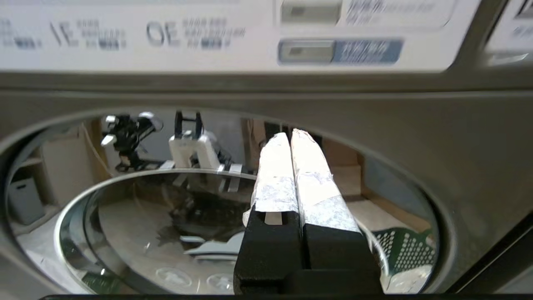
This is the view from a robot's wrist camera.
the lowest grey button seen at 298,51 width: 1.1 centimeters
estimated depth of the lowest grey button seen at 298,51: 15.3 centimeters
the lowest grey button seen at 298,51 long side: 3.1 centimeters
